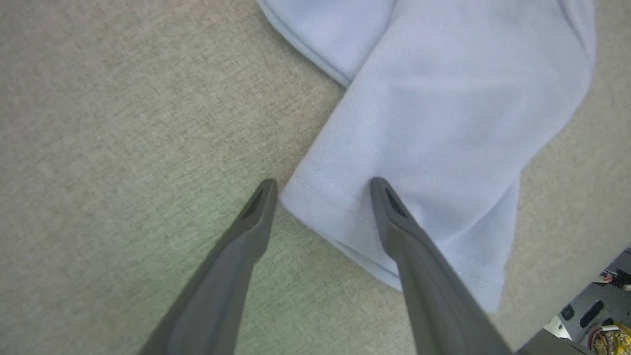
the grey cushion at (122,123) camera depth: 93 mm
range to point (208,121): 96 mm
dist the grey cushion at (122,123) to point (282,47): 70 mm
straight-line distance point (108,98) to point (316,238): 101 mm
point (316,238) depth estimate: 104 mm
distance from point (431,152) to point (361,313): 81 mm
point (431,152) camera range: 106 mm
